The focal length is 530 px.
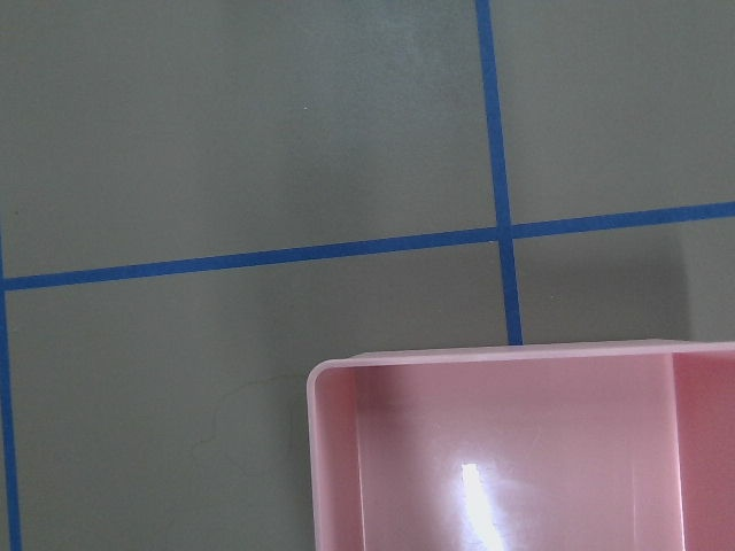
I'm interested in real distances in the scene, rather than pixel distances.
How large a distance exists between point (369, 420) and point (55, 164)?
323 mm

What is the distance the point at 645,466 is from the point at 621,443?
0.022 meters

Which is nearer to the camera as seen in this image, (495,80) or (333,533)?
(333,533)

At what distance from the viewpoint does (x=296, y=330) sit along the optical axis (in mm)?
404

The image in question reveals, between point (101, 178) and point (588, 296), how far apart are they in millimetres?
384

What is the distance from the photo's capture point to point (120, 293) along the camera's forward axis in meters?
0.420

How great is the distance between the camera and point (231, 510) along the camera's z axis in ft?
1.339

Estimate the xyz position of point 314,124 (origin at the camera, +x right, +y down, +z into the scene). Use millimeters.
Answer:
(-42, -114, 405)

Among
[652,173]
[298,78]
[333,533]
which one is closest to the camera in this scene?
[333,533]

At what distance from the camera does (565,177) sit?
383 millimetres

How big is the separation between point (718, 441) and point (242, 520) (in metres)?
0.333

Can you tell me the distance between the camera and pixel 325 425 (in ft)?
1.025

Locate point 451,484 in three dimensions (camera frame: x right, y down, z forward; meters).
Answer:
(0.060, 0.154, 0.386)

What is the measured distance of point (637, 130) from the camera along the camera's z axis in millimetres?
377

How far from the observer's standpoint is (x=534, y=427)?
380 mm

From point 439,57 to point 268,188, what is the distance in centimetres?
16.1

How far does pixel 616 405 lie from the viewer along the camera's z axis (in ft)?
1.225

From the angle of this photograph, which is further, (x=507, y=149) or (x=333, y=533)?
(x=507, y=149)

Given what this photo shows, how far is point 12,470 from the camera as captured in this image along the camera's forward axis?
0.428 metres

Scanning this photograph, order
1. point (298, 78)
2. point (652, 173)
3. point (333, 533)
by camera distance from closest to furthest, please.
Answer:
point (333, 533)
point (652, 173)
point (298, 78)

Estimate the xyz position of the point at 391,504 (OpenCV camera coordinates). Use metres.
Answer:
(0.016, 0.170, 0.391)

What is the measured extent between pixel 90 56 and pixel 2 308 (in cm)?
21.6

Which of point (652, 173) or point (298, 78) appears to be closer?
point (652, 173)
